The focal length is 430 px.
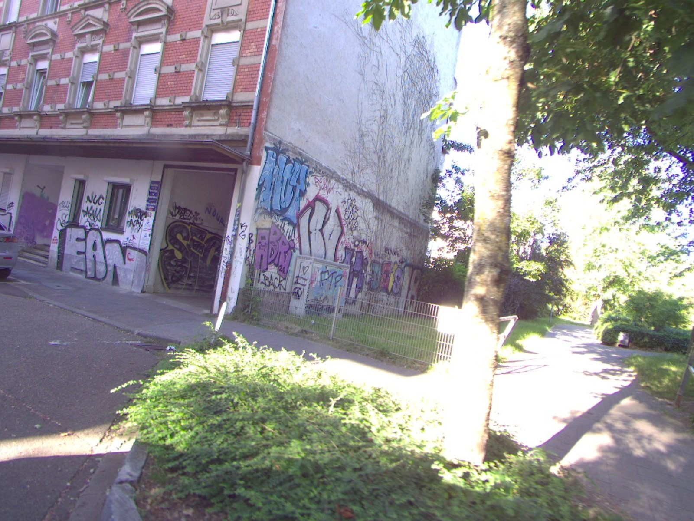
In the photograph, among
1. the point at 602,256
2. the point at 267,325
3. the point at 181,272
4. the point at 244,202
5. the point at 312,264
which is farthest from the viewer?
the point at 602,256

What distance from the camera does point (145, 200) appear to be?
1159 centimetres

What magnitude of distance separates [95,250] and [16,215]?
493cm

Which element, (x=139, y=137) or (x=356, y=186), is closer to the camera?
(x=139, y=137)

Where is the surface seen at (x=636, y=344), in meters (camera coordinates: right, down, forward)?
(14.50, 4.06, 21.02)

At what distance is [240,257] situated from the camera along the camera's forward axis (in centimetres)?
978

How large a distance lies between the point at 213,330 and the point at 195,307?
2365 mm

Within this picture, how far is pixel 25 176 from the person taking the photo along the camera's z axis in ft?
49.1

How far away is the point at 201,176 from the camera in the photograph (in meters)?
12.4

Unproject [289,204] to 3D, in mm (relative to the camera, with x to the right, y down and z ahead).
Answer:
(-1427, -1352, 10799)

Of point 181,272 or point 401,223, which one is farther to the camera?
point 401,223

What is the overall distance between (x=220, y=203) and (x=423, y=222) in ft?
27.4

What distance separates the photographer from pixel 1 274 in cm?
1012

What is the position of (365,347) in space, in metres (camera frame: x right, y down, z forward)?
(0.36, 1.65, 8.39)

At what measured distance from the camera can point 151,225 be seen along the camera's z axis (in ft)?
37.2

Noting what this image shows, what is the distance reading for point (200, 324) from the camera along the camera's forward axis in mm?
8763

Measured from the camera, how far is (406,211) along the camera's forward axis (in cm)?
1746

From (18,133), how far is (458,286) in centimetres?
1854

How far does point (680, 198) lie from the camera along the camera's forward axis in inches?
407

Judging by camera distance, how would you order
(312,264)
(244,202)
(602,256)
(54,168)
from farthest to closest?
(602,256) > (54,168) > (312,264) > (244,202)

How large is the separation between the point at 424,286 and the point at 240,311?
38.3 ft

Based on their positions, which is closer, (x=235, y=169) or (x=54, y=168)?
(x=235, y=169)

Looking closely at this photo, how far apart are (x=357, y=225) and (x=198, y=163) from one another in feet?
17.5
